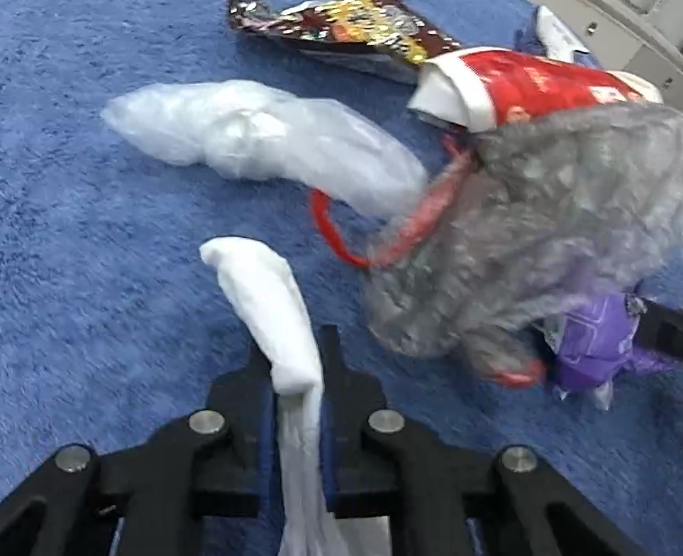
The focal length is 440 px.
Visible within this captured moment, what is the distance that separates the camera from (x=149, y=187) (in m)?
0.145

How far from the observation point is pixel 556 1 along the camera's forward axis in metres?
1.090

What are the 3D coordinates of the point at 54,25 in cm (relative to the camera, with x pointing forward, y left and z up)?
(16.2, 14.8, 12.9)

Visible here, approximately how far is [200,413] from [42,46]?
0.196 metres

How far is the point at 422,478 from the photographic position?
0.221ft

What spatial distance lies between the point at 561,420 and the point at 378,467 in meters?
0.129

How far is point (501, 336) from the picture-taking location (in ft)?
0.449

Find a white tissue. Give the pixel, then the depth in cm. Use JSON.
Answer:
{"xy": [274, 305], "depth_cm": 10.8}

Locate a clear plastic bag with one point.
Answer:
[260,136]

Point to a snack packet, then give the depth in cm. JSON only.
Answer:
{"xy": [339, 26], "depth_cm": 21.3}

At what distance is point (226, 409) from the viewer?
3.38 inches

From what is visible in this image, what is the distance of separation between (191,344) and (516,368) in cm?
10.6

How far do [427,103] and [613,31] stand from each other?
1590 millimetres

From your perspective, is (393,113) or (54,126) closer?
(54,126)

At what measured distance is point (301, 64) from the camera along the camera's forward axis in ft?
0.666

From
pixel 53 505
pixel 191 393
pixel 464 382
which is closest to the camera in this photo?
pixel 53 505

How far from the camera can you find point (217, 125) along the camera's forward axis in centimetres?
13.5

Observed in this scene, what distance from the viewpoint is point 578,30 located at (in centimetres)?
118.6

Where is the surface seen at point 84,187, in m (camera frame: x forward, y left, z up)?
(0.136, 0.093, 0.031)

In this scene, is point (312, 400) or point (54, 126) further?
point (54, 126)
